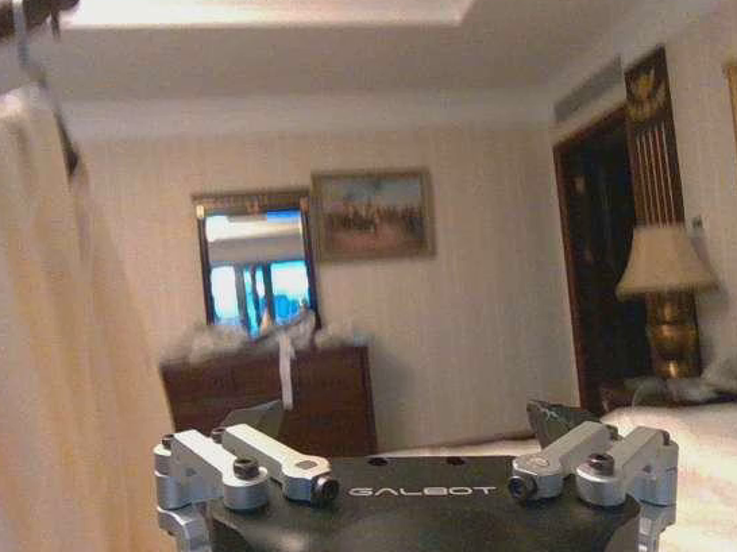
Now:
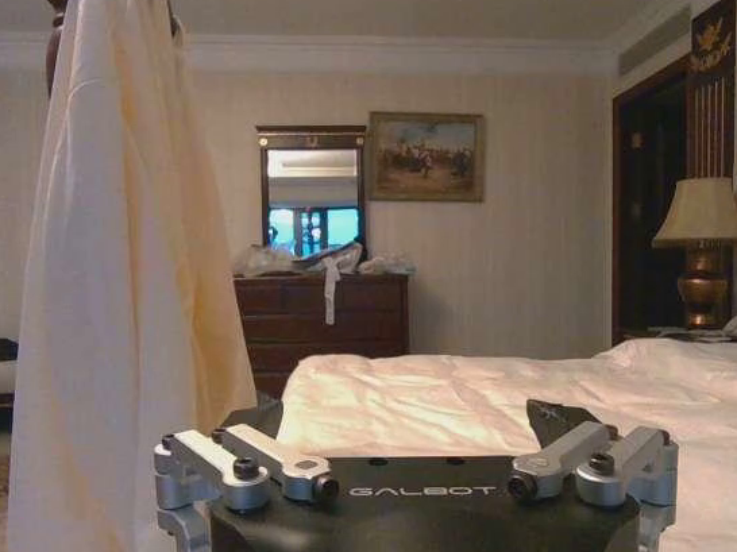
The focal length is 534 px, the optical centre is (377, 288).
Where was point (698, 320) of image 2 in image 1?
[671, 369]
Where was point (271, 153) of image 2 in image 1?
[210, 219]
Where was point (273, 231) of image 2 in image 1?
[215, 303]
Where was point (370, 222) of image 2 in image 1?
[321, 287]
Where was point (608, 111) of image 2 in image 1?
[549, 159]
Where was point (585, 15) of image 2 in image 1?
[519, 68]
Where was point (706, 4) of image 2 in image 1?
[636, 55]
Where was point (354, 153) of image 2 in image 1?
[298, 213]
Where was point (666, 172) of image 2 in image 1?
[612, 215]
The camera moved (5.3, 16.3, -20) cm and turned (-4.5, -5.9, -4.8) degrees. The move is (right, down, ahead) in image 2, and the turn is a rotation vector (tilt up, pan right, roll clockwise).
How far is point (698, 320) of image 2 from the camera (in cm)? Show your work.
Match in image 1: (671, 369)
Lens distortion: small
Corrected for the turn = (671, 369) rotated by (4.5, 5.9, 4.8) degrees = (737, 358)
Parallax in x = 737 - 698 = 39 px
Pixels from centre = 737 - 377 = 360 px
Depth = (focal length · move right - pixels from centre · move ahead) / parallax = (534 · 5.3 - 360 · (-20)) / 39 = (2830.2 - (-7200)) / 39 = 10030.2 / 39 = 257.2 cm
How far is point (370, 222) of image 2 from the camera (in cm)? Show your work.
Match in image 1: (321, 287)
Lens distortion: small
Corrected for the turn = (321, 287) rotated by (4.5, 5.9, 4.8) degrees = (378, 243)
Parallax in y = 243 - 222 = 21 px
Pixels from centre = 243 - 288 = -45 px
Depth = (focal length · move down - pixels from centre · move ahead) / parallax = (534 · 16.3 - (-45) · (-20)) / 21 = (8704.2 - 900) / 21 = 7804.2 / 21 = 371.6 cm
